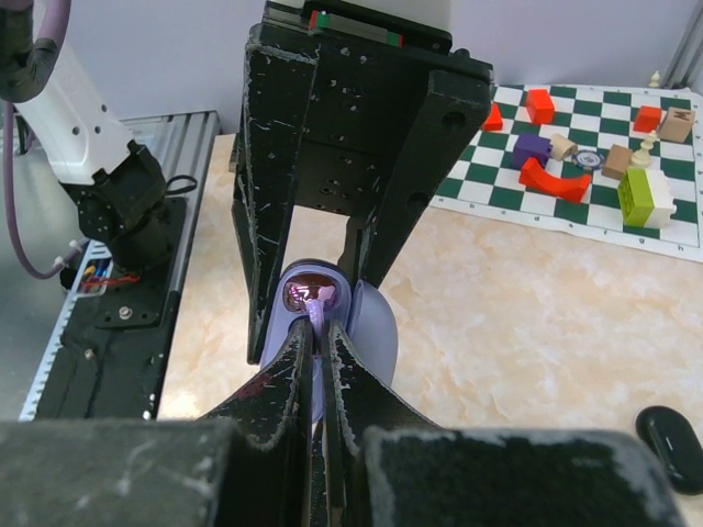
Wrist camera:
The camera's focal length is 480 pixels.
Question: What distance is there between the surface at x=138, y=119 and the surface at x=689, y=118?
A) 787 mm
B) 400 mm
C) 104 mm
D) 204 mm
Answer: A

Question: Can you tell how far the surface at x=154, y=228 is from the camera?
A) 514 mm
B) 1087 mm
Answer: A

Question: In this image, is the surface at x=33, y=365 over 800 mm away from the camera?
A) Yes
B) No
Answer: B

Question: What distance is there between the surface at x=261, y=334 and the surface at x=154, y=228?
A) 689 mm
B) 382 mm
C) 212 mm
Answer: B

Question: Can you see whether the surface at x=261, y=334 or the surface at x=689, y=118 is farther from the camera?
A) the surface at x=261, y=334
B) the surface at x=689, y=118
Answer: B

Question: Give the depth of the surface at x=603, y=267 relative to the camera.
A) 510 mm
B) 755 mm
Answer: A

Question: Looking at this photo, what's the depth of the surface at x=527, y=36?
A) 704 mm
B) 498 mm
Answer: A

